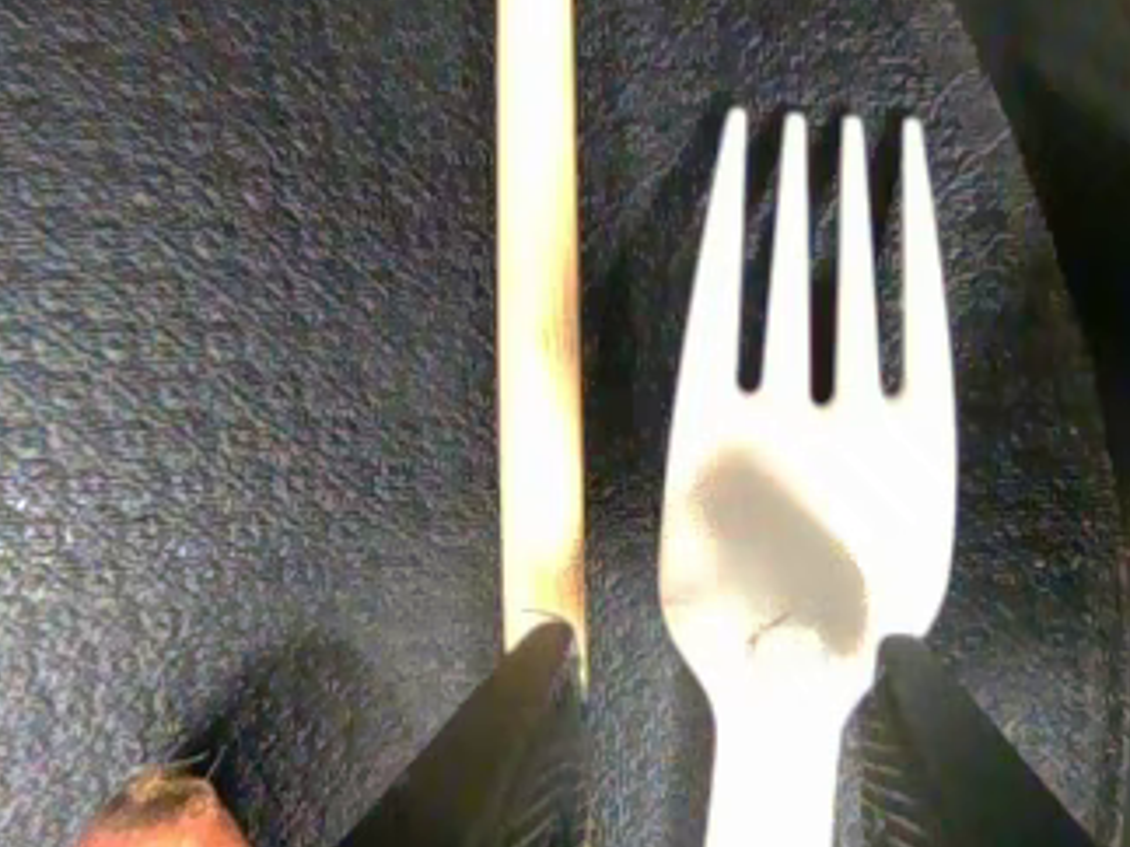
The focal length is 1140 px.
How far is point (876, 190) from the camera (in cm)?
10.3
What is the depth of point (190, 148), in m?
0.099
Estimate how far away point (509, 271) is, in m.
0.101
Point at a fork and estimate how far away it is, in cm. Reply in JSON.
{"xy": [806, 484], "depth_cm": 9.9}
